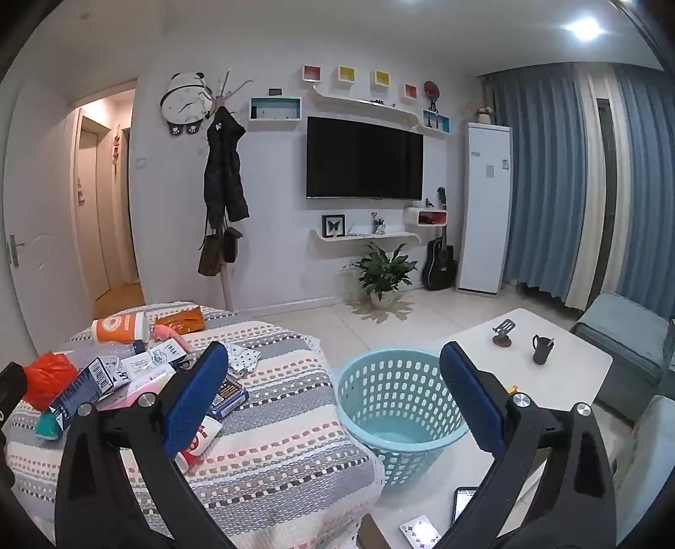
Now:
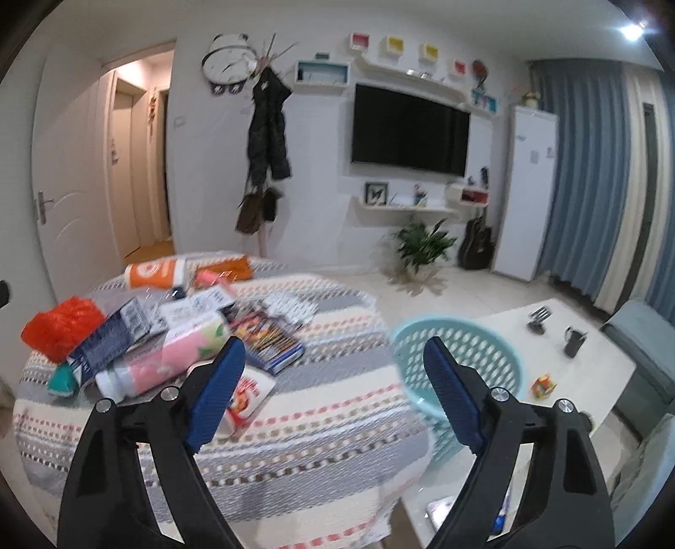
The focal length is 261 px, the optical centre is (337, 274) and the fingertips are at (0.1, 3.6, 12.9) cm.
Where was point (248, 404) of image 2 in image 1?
[197, 445]
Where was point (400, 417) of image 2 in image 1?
[336, 451]
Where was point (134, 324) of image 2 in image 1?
[101, 379]
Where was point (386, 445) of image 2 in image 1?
[321, 477]
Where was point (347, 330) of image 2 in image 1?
[289, 373]
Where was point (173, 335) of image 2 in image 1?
[134, 387]
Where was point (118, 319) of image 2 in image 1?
[88, 374]
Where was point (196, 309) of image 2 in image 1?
[154, 361]
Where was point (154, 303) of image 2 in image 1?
[116, 359]
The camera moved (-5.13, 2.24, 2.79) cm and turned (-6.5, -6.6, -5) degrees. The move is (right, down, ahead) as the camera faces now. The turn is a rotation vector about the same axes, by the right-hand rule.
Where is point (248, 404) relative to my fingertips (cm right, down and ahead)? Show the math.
In image 1: (197, 445)
Lens distortion: too large to triangulate
Depth ≈ 20.0 cm
Right of the camera ≈ -7.9 cm
Down from the camera ≈ 11.5 cm
Offset = (right, down, depth) - fingertips = (-7.9, 11.5, 20.0) - (0.1, 3.6, 12.9) = (-8.0, 7.9, 7.1) cm
Would the fingertips close on that exact spot? no
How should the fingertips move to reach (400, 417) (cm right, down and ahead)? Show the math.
In image 1: (336, 451)
Lens distortion: too large to triangulate
Depth ≈ 22.4 cm
Right of the camera ≈ 6.3 cm
Down from the camera ≈ 14.1 cm
Offset = (right, down, depth) - fingertips = (6.3, 14.1, 22.4) - (0.1, 3.6, 12.9) = (6.2, 10.5, 9.5) cm
Would the fingertips close on that exact spot? no
